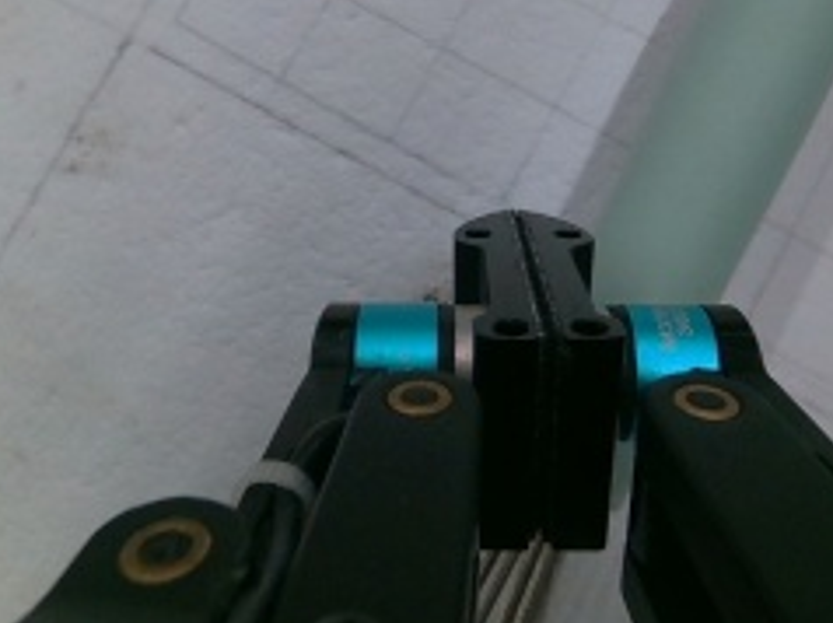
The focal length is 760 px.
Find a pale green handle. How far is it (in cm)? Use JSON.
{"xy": [757, 54], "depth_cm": 12.7}
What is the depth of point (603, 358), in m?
0.076
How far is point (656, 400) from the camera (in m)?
0.070
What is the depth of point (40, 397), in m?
0.135
